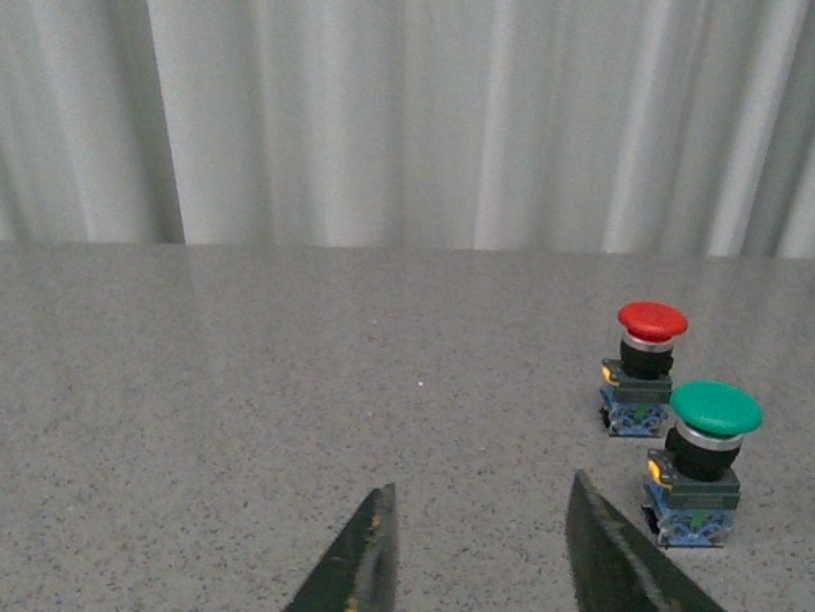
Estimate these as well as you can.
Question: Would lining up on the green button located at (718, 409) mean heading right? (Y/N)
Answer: Y

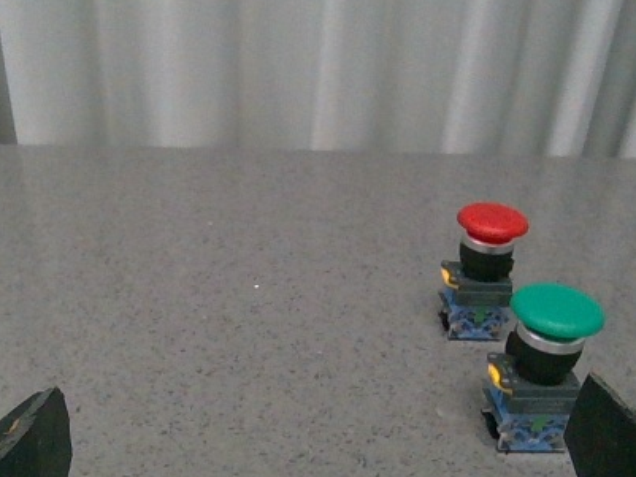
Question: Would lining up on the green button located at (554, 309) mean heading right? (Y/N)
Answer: Y

